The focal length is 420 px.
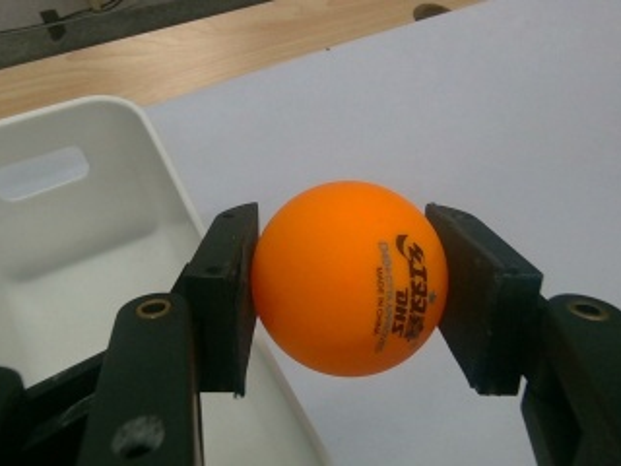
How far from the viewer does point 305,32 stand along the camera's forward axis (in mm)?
403

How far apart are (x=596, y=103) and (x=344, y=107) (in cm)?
22.5

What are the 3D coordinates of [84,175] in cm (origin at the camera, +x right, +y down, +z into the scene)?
(-11.0, -2.8, 20.2)

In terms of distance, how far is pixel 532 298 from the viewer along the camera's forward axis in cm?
7.4

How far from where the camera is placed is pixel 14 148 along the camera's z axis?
17.4 centimetres

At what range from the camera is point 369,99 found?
33.6 cm

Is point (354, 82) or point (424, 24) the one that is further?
point (424, 24)

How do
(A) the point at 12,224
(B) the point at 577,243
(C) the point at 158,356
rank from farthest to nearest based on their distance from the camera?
(B) the point at 577,243 > (A) the point at 12,224 > (C) the point at 158,356

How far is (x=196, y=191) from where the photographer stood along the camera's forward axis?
0.910ft

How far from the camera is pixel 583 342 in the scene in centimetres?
6.4

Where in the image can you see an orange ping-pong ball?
(346, 278)

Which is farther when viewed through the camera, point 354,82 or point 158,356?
point 354,82

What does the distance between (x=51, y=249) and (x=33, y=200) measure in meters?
0.036

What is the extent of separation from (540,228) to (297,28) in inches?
11.07

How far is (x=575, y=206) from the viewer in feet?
1.017

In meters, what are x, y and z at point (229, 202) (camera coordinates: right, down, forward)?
(-0.053, -0.020, 0.276)

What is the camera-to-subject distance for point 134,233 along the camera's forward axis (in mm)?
243

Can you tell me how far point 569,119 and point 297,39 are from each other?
0.248 m
